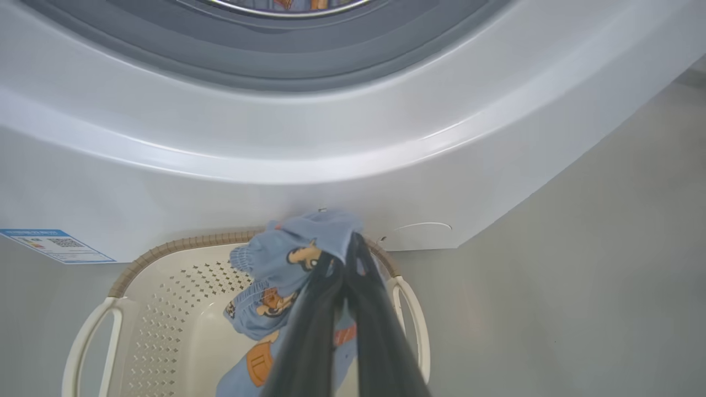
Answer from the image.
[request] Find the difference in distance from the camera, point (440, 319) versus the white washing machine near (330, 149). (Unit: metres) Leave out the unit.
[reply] 0.167
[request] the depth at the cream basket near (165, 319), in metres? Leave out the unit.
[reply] 0.307
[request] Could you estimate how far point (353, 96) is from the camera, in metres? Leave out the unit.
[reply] 0.188
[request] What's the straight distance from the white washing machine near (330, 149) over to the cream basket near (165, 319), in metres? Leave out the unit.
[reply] 0.283
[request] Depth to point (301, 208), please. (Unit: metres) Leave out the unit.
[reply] 0.275
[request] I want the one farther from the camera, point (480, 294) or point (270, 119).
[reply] point (480, 294)
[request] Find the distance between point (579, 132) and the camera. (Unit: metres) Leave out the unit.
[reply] 0.218
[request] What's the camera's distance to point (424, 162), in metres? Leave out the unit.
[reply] 0.229
